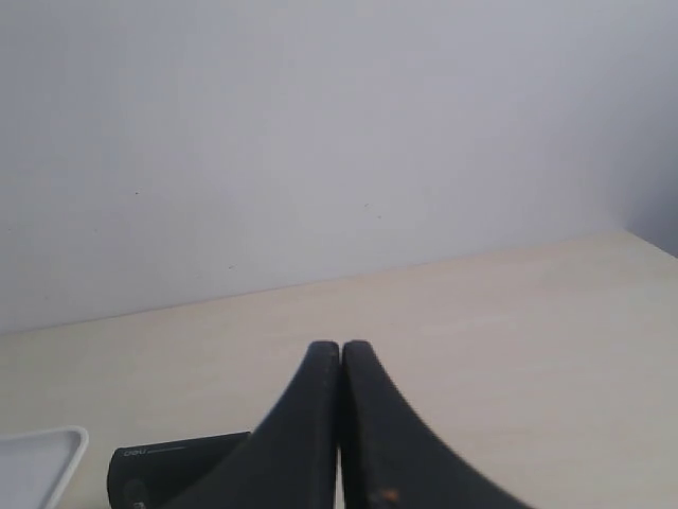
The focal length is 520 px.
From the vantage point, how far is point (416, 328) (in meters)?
0.560

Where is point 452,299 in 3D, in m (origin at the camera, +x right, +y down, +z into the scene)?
(0.133, 0.076, 0.605)

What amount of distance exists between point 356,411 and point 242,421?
41.2cm

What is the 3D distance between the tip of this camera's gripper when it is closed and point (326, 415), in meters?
0.035

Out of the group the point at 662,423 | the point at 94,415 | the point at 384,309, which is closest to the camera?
the point at 662,423

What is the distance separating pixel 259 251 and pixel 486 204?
303 mm

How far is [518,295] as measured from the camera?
0.588 metres

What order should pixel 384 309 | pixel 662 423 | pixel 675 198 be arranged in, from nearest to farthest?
pixel 662 423
pixel 384 309
pixel 675 198

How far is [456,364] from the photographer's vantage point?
1.604ft

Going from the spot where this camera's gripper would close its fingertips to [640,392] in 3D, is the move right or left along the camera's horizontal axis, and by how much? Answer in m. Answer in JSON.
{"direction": "right", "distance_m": 0.239}

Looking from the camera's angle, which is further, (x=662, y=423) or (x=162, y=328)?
(x=162, y=328)

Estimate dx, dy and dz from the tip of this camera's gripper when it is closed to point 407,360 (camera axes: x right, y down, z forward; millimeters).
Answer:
(68, 91, 387)

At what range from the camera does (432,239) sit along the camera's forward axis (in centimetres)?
69.1

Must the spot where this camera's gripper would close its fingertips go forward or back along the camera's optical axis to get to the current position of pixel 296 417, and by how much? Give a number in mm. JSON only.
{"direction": "back", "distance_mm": 37}

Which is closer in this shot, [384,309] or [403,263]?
[384,309]

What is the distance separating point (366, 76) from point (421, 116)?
0.265 ft

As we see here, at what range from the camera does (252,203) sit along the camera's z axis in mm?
662

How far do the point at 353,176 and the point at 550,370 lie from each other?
31.8cm

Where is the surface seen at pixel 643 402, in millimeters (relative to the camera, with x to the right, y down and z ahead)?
(235, 130, 405)

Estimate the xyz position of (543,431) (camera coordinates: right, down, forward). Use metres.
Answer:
(0.155, 0.148, 0.396)

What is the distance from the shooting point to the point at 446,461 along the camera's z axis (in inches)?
2.81

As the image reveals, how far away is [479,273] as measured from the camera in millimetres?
657

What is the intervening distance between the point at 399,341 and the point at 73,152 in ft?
1.447

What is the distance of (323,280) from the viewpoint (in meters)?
0.709

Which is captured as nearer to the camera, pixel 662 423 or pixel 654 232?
pixel 662 423

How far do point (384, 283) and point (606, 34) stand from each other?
0.386 metres

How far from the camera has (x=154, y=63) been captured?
58.8 cm
